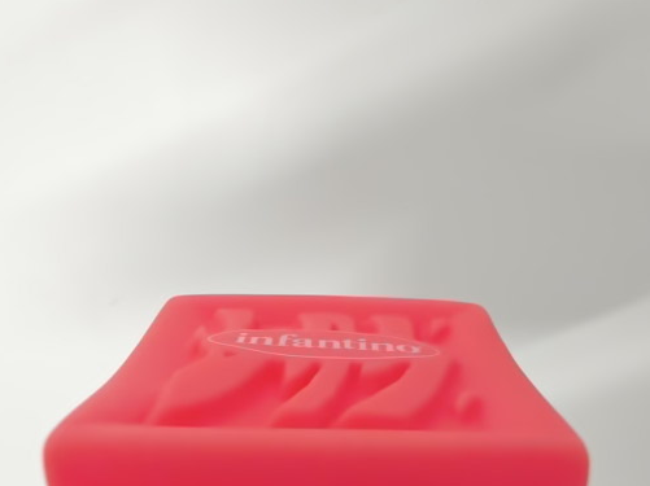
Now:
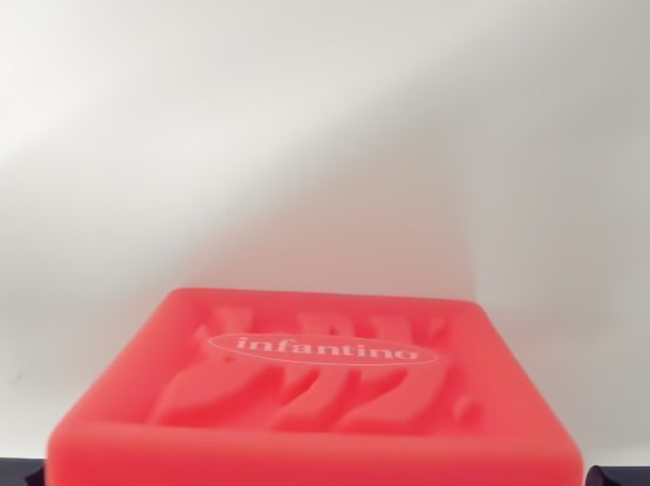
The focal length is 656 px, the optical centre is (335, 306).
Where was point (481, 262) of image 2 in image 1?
[394, 268]
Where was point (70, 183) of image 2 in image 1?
[162, 192]
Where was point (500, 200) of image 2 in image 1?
[408, 233]
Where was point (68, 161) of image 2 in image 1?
[162, 179]
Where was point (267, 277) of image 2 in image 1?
[269, 261]
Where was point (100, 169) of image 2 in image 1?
[180, 186]
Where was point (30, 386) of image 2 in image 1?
[117, 309]
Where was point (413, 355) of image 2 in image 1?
moved
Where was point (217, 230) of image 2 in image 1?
[243, 229]
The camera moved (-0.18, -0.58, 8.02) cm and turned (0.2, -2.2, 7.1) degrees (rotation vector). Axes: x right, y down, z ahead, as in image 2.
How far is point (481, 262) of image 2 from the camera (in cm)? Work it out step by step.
Match in image 1: (394, 268)
Lens distortion: small
Corrected for the turn = (394, 268) rotated by (-0.2, 2.2, -7.1) degrees = (414, 262)
Disparity in x = 414 - 481 = -67 px
Pixels from centre = 414 - 335 = 79 px
Depth = (focal length * move right - pixels from centre * move ahead) / disparity = (656 * (-0.18) - 79 * 8.02) / (-67) = (-118.08 - 633.58) / (-67) = -751.66 / (-67) = 11.2 cm
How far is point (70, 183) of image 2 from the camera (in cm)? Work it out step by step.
Match in image 1: (162, 192)
Lens distortion: small
Corrected for the turn = (162, 192) rotated by (-0.2, 2.2, -7.1) degrees = (176, 216)
Disparity in x = 176 - 70 = 106 px
Pixels from centre = 176 - 335 = -159 px
Depth = (focal length * move right - pixels from centre * move ahead) / disparity = (656 * (-0.18) - (-159) * 8.02) / 106 = (-118.08 - (-1275.18)) / 106 = 1157.1 / 106 = 10.9 cm
